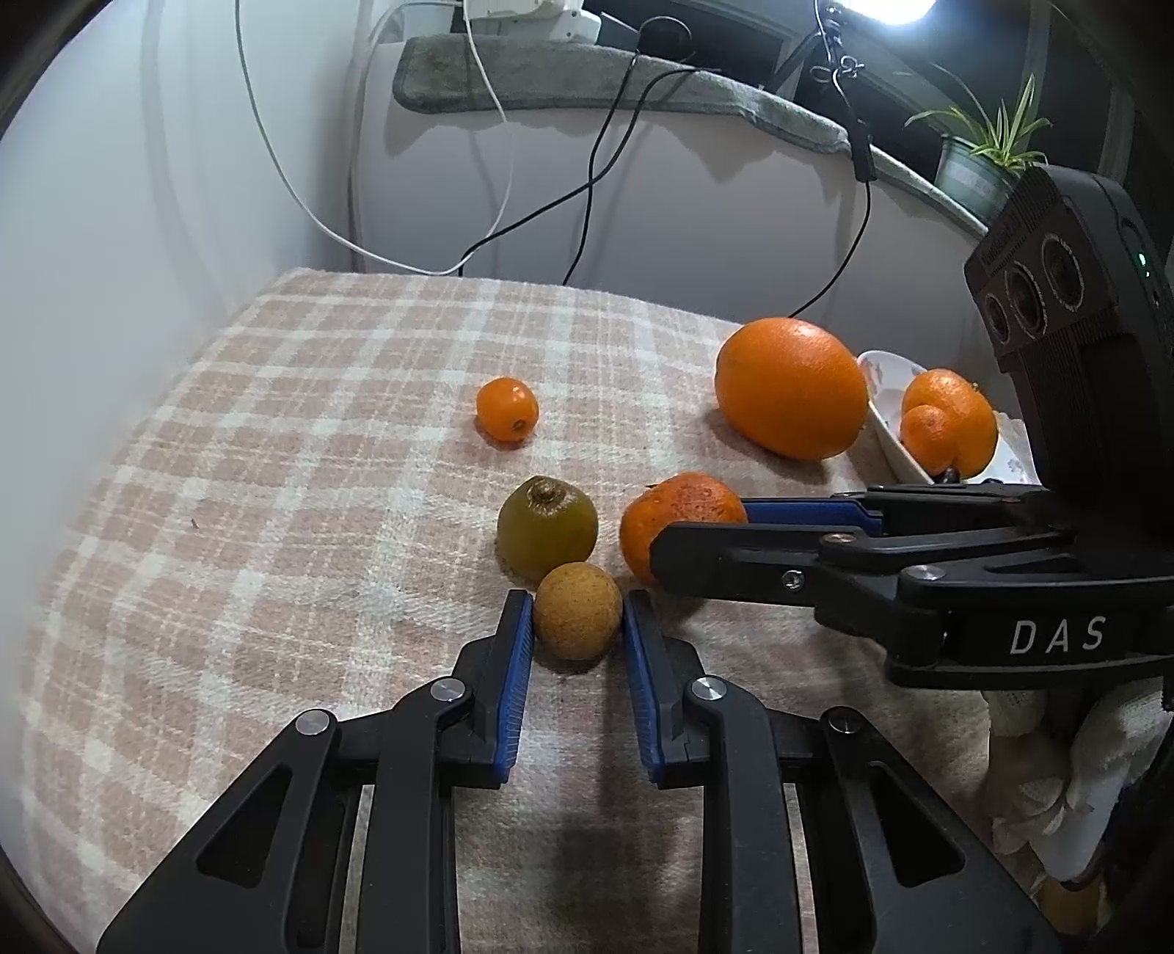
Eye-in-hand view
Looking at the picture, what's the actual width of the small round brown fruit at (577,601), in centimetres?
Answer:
roughly 2.3 centimeters
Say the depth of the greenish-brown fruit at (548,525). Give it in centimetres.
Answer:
roughly 12.9 centimeters
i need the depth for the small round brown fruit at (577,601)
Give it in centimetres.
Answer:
roughly 11.1 centimeters
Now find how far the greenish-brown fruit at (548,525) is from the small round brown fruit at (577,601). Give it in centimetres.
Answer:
roughly 2.7 centimeters
